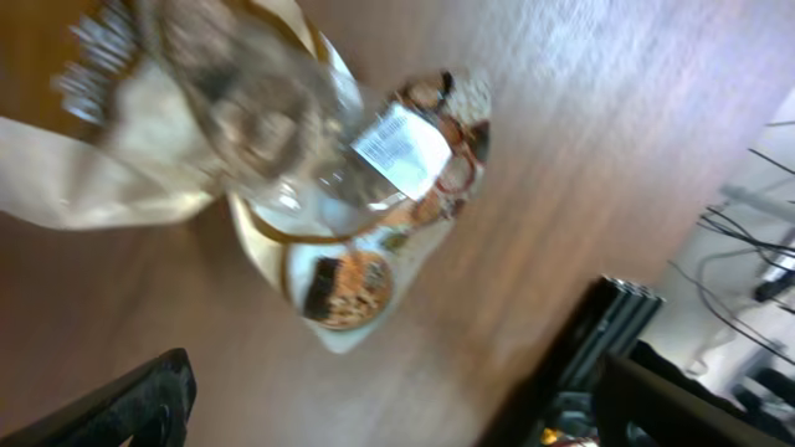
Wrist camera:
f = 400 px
* **the beige snack bag located at (183, 101) lateral side relative to the gripper:** left
* **jaw tips to the beige snack bag located at (183, 101) forward along the tool axis (cm):** 9.5
